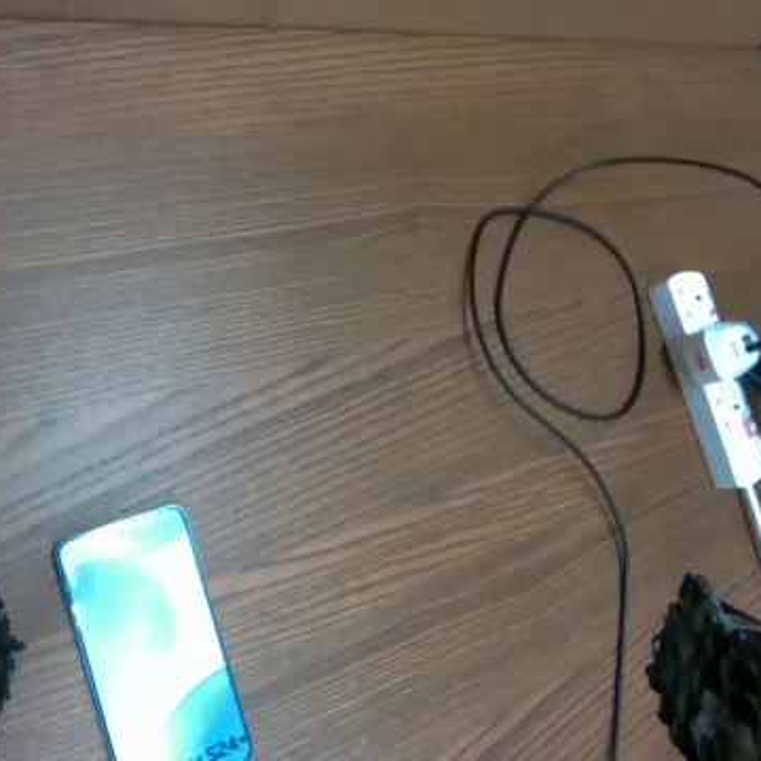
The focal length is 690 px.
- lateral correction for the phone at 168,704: left
